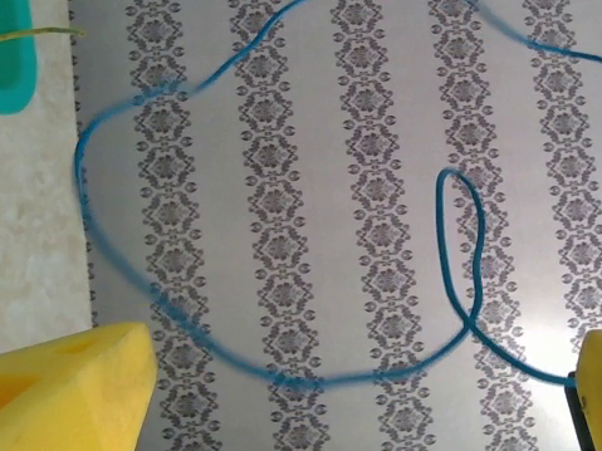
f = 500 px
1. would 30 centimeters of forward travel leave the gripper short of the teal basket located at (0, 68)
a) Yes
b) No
b) No
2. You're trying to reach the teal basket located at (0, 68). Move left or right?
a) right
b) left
b) left
